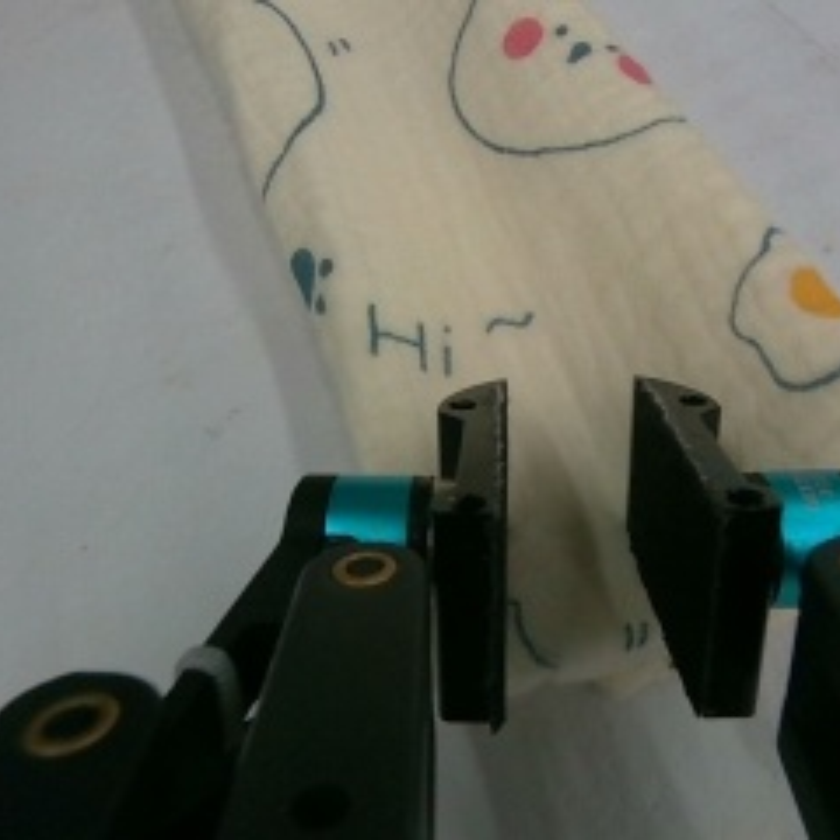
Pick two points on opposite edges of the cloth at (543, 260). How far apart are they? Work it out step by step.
True span ~ 7.3 cm
Opposite edges: (344, 397), (708, 148)
Span in pixels = sqrt((708 - 344)**2 + (397 - 148)**2) = 441 px
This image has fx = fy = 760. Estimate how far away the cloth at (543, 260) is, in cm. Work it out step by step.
Distance = focal length * true span / span in pixels = 760 * 7.3 / 441 = 12.6 cm
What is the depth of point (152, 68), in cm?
17.6
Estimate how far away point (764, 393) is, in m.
0.106
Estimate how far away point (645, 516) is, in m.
0.092
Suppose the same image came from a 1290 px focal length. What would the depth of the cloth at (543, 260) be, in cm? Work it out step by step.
Distance = focal length * true span / span in pixels = 1290 * 7.3 / 441 = 21.4 cm
